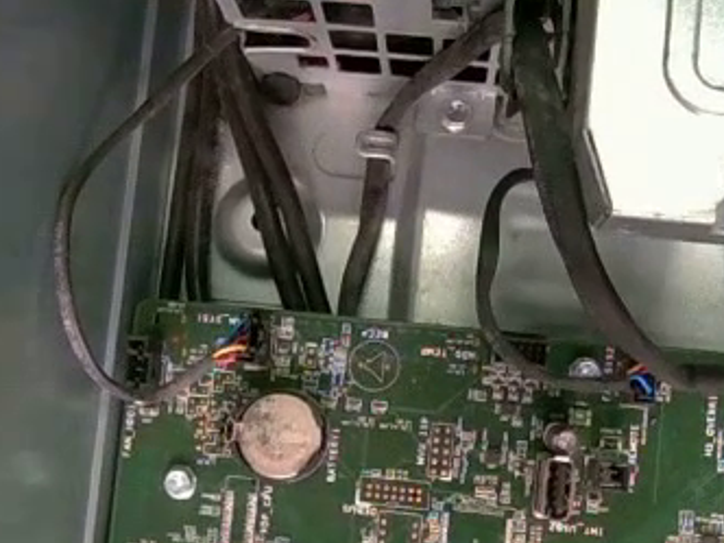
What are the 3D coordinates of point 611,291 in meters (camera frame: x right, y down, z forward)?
(0.043, 0.003, 0.148)

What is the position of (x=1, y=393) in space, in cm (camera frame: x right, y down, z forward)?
(-6.7, 2.3, 16.1)

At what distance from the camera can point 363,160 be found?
0.24 m

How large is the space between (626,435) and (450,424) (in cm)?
4.2

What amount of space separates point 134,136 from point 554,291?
0.361ft

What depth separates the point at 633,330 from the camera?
15.7 centimetres

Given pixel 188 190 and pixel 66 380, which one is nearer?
pixel 66 380

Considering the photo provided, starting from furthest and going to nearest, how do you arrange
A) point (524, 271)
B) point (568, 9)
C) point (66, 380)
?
1. point (524, 271)
2. point (66, 380)
3. point (568, 9)

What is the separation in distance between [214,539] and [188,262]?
0.238 ft

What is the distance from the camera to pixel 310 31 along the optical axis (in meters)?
0.21

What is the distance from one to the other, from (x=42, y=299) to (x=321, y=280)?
2.89 inches

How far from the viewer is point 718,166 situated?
127mm

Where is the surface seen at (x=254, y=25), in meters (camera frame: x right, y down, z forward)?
(-0.024, -0.056, 0.206)

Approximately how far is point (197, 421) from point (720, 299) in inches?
5.33

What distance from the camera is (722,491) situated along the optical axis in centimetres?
19.6

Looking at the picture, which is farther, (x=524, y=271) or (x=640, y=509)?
(x=524, y=271)

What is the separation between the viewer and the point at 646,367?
0.567 ft

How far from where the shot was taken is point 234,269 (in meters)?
0.23

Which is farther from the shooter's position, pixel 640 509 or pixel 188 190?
pixel 188 190

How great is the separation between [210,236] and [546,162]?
0.12 meters

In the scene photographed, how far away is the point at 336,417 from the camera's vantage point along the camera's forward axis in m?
0.21

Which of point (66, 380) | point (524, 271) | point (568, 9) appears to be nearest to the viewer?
point (568, 9)

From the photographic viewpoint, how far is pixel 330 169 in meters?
0.24
